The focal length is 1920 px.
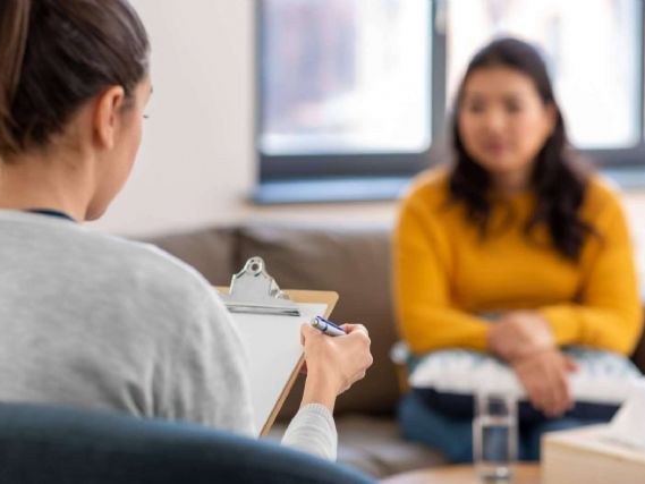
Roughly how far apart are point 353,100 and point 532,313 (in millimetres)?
1536

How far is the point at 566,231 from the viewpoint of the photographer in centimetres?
401

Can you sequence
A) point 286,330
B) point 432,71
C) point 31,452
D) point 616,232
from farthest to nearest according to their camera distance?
1. point 432,71
2. point 616,232
3. point 286,330
4. point 31,452

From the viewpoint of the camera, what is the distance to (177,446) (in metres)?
1.25

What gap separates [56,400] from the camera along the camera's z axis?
138 centimetres

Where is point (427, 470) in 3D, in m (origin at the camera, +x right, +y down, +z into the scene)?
(0.18, 0.39, 3.27)

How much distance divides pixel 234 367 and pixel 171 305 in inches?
3.3

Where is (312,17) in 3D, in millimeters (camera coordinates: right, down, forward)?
(-28, -606, 5179)

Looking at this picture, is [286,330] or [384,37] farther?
[384,37]

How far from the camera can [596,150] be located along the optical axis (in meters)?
5.60

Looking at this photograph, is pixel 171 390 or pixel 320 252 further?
pixel 320 252

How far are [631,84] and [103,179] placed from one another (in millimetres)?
4319

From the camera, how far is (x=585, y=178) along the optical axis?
13.4 ft

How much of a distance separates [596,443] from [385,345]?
1220mm

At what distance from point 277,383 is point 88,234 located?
0.72 ft

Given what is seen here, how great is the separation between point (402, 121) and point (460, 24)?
0.31m

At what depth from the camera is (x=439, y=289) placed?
3.94 metres

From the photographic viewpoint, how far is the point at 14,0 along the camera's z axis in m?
1.41

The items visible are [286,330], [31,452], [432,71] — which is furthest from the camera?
[432,71]

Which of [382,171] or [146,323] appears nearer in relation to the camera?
[146,323]

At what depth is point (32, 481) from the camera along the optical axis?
1.28 metres

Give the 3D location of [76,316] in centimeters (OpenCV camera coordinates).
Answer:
(-18, 5, 138)

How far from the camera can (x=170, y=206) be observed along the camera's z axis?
4.49 metres
